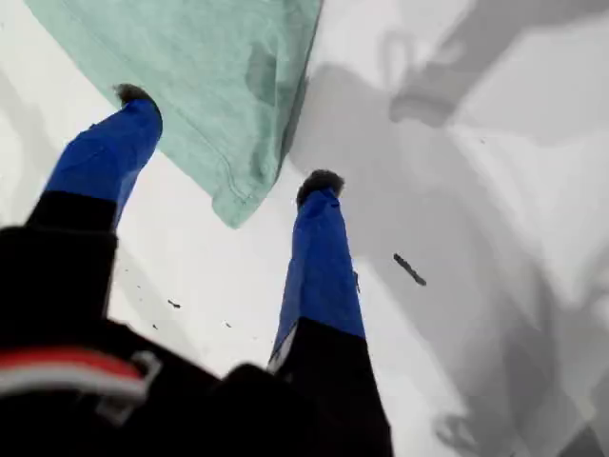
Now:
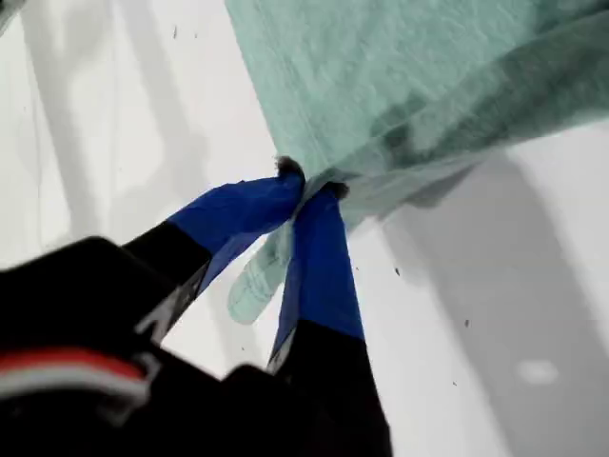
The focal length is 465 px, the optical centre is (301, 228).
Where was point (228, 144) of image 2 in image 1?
[63, 113]
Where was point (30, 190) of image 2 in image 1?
out of view
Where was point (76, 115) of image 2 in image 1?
out of view
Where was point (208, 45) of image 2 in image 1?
[22, 41]
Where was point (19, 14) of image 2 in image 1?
out of view
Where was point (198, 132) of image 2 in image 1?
[43, 119]
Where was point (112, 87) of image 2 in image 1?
out of view
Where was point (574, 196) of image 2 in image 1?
out of view
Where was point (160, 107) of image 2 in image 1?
[15, 118]
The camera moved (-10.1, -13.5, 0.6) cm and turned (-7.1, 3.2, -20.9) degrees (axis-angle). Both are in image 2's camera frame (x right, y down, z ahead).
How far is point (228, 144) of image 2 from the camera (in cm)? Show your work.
Match in image 1: (63, 113)
Lens distortion: small
With the camera's turn undone = (63, 113) rotated by (7.1, -3.2, 20.9) degrees = (89, -44)
Disparity in y = -44 - 144 = -188 px
Pixels from centre = -44 - 228 = -272 px
Depth = (focal length * move down - pixels from centre * move ahead) / disparity = (465 * (-13.5) - (-272) * 0.6) / (-188) = (-6277.5 - (-163.2)) / (-188) = -6114.3 / (-188) = 32.5 cm
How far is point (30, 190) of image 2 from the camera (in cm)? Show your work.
Match in image 1: out of view, so can't triangulate
Depth by eye: about 54.1 cm
